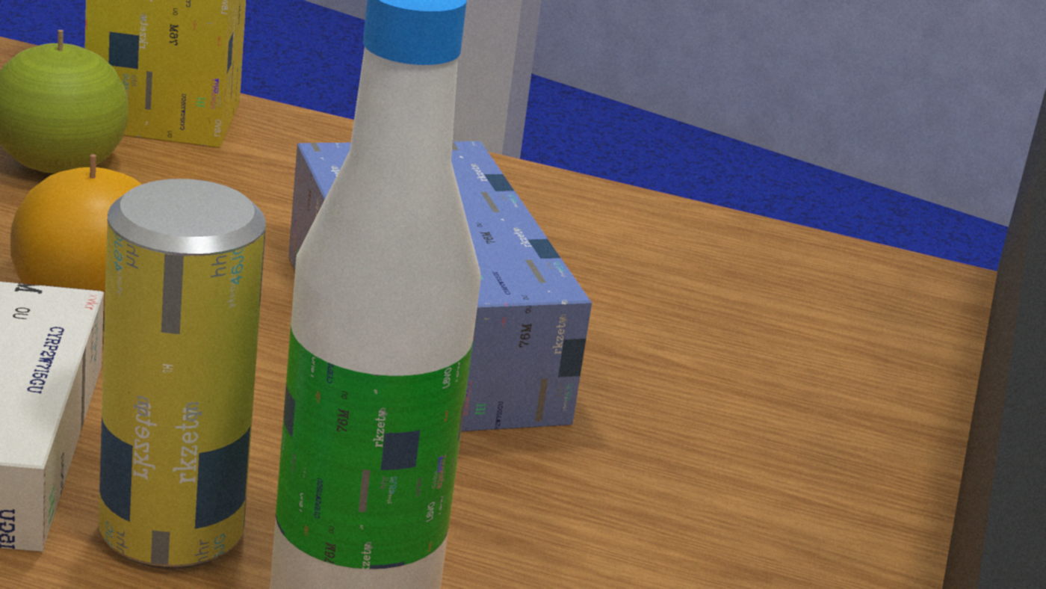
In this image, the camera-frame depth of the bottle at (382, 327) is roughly 60.4 cm.
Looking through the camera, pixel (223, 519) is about 69.6 cm away.
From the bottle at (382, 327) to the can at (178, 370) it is 9.1 cm.
